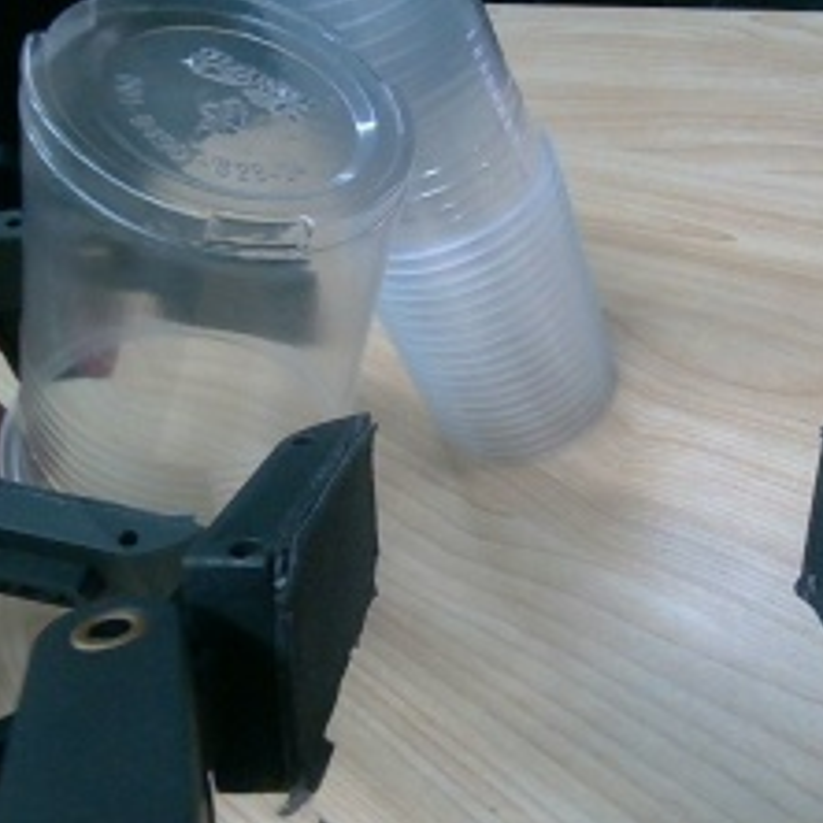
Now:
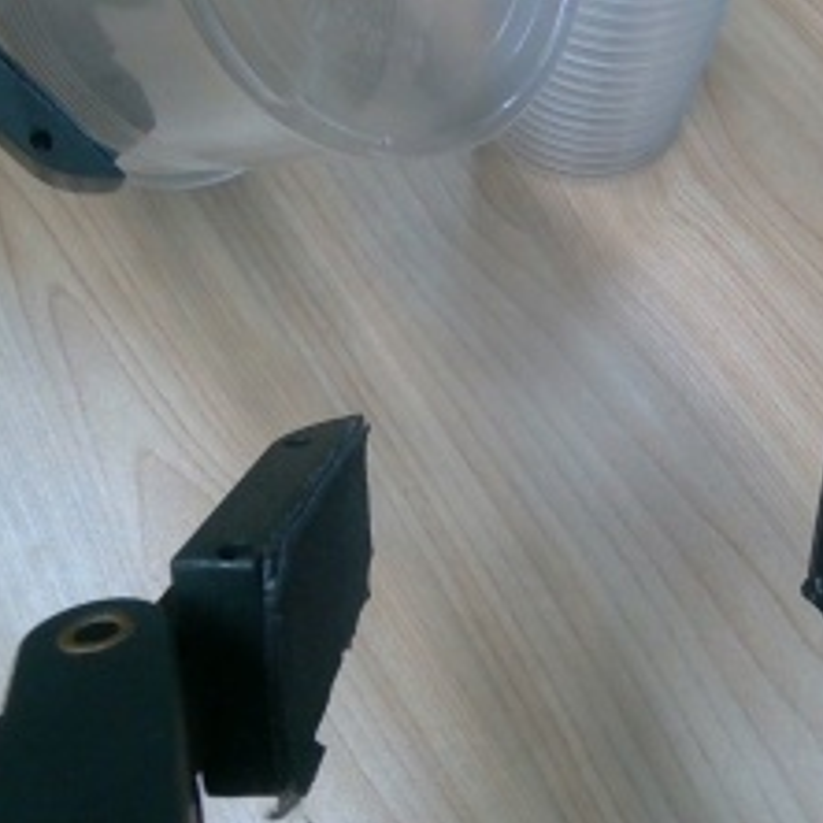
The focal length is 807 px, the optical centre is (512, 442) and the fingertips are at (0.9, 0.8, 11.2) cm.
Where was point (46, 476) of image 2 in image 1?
out of view
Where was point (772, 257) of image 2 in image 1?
[751, 430]
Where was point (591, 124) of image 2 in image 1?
[535, 399]
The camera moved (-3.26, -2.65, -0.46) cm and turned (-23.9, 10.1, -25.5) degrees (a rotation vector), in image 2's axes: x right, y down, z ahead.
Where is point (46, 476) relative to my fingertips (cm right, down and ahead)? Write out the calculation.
In image 1: out of view, so can't triangulate
Estimated depth ≈ 21.5 cm
Right of the camera = (x − centre x) × depth / focal length = (46 − 512) × 21.5 / 807 = -12.4 cm
Down from the camera = (y − centre y) × depth / focal length = (476 − 442) × 21.5 / 807 = 0.9 cm
Offset = (right, down, depth) − fingertips = (-12.4, 0.9, 21.5) − (0.9, 0.8, 11.2) = (-13.3, 0.1, 10.3) cm
Would the fingertips close on that exact spot? no
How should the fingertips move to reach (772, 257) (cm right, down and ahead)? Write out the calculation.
In image 1: (751, 430)
Lens distortion: small
Without the rotation = (751, 430) rotated by (23.9, -10.1, 25.5) degrees = (674, 170)
Disparity in x = 674 − 772 = -98 px
Pixels from centre = 674 − 512 = 162 px
Depth = (focal length × move right − pixels from centre × move ahead) / disparity = (807 × (-3.26) − 162 × (-0.46)) / (-98) = (-2630.82 − (-74.52)) / (-98) = -2556.3 / (-98) = 26.1 cm
Right of the camera = (x − centre x) × depth / focal length = (772 − 512) × 26.1 / 807 = 8.4 cm
Down from the camera = (y − centre y) × depth / focal length = (257 − 442) × 26.1 / 807 = -6.0 cm
Offset = (right, down, depth) − fingertips = (8.4, -6.0, 26.1) − (0.9, 0.8, 11.2) = (7.5, -6.8, 14.9) cm
Would the fingertips close on that exact spot? no
